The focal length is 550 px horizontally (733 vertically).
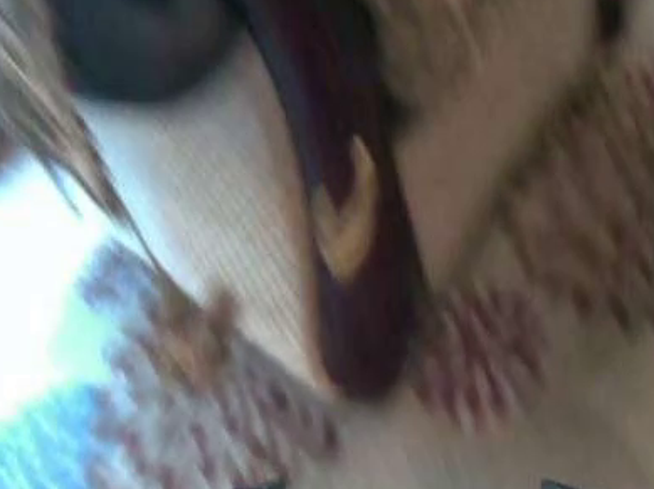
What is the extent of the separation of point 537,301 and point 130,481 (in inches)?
26.04

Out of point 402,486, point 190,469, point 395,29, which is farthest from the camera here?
point 190,469

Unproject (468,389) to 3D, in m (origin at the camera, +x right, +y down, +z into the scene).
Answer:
(0.202, 0.153, 0.749)

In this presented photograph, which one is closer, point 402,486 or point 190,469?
point 402,486

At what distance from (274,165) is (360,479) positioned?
1.121 ft

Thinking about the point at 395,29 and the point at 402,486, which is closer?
the point at 395,29

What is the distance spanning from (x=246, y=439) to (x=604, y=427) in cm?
51.4

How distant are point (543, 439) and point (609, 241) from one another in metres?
0.292

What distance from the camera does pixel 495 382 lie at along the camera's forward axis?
2.426 ft

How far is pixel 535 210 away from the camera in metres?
0.903

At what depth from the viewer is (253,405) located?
867 mm

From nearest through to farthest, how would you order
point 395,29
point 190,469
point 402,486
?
point 395,29 < point 402,486 < point 190,469

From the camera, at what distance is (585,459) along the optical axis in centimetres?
62.7

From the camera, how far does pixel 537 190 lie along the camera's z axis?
92.2cm

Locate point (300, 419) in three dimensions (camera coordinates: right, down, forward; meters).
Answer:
(-0.039, 0.201, 0.829)

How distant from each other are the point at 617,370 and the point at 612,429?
0.072 meters

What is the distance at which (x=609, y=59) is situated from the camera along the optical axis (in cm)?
106.6

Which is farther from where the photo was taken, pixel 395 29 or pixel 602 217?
pixel 602 217

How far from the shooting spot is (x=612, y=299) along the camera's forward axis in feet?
2.454

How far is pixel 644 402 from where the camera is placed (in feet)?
2.106

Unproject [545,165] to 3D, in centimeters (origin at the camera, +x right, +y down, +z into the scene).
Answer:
(39.2, -10.7, 94.9)

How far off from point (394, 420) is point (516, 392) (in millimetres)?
176

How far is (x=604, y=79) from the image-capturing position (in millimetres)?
1042
